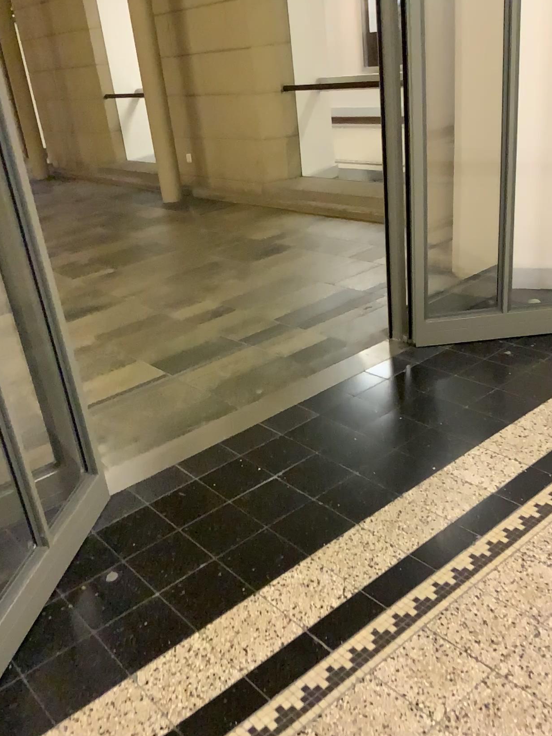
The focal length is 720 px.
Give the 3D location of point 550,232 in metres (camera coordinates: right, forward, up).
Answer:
(1.42, 3.73, 0.70)

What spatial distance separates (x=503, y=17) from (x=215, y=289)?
2.31m

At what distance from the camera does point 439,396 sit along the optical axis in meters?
2.87

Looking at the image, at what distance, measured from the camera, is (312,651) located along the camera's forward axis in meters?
1.77

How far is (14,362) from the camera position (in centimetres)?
195

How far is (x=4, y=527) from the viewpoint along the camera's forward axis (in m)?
2.08

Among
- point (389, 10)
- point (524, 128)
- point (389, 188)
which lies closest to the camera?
point (389, 10)

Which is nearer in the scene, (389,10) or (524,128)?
(389,10)

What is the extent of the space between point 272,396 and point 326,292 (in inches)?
52.9

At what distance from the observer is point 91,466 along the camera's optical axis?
7.95 feet

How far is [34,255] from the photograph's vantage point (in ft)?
7.12

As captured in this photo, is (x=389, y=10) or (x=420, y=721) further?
(x=389, y=10)

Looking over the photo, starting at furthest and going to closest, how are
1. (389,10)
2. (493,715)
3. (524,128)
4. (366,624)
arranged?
(524,128) > (389,10) > (366,624) > (493,715)

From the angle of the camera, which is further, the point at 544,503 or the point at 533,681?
the point at 544,503

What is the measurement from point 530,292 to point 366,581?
86.2 inches

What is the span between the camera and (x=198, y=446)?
2.73 meters

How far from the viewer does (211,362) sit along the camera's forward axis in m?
3.44

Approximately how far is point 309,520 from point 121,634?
0.68 metres

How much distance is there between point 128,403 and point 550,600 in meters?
1.93

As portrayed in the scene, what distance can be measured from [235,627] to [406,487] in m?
0.77

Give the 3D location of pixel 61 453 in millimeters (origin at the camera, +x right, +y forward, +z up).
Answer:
(-689, 2281, -274)

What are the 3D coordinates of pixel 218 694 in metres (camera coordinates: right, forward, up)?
(-0.14, 1.68, -0.77)

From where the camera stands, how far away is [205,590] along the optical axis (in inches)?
79.1
